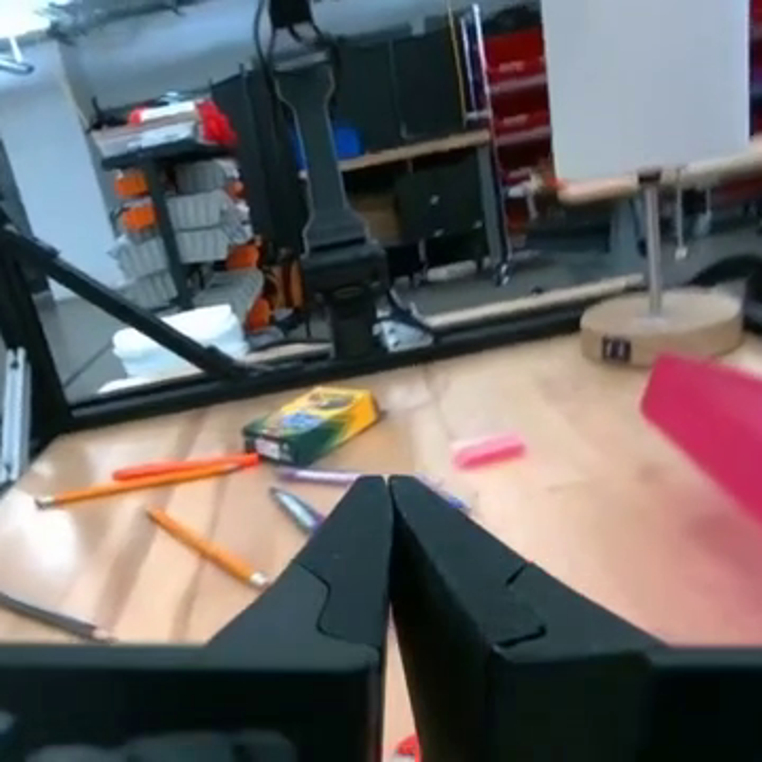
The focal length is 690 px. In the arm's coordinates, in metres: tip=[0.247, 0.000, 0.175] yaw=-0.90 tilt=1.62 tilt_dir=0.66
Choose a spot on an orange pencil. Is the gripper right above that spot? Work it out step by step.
Orange pencil: at (174, 528)
Spot straight below the gripper: below the picture
Error right in the picture ≈ -0.156 m
Error up in the picture ≈ 0.354 m
Picture right, in the arm's axes = (cos(yaw), sin(yaw)) = (cos(-0.90), sin(-0.90)) = (0.622, -0.783)
Picture up, in the arm's axes = (-sin(yaw), cos(yaw)) = (0.783, 0.622)
Move = error right · picture right + error up · picture up = -0.156 · (0.622, -0.783) + 0.354 · (0.783, 0.622) = (0.180, 0.342) m
Goal = tip + move = (0.247, 0.000) + (0.180, 0.342) = (0.427, 0.342) m
Distance to move = √(0.180² + 0.342²) = 0.386 m
Lined up (within 0.02 m)? 0.386 ≥ 0.02, so no
